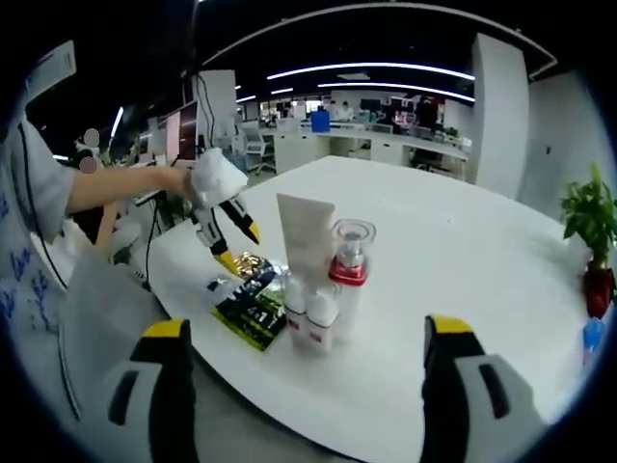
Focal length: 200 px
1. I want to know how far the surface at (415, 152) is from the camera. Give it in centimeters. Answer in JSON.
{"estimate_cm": 274.1}
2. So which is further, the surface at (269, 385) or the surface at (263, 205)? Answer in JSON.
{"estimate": "surface at (263, 205)"}
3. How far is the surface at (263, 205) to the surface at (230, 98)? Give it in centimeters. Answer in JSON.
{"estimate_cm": 448.6}
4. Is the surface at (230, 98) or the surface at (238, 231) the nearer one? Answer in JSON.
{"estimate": "surface at (238, 231)"}
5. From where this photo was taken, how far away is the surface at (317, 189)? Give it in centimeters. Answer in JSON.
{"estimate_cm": 71.4}
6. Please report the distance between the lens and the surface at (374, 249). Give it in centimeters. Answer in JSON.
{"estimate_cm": 41.1}
